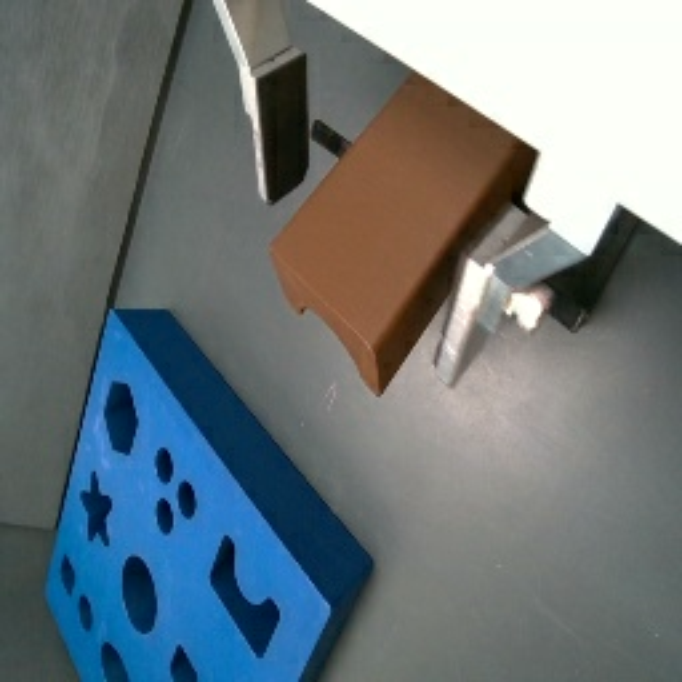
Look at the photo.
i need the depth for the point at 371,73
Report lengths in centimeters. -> 25 cm
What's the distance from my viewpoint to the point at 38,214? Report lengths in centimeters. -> 35 cm
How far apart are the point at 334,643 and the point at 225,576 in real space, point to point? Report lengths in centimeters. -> 8 cm
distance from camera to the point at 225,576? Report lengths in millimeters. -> 268 mm
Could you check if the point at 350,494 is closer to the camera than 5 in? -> no
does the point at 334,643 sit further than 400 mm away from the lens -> no
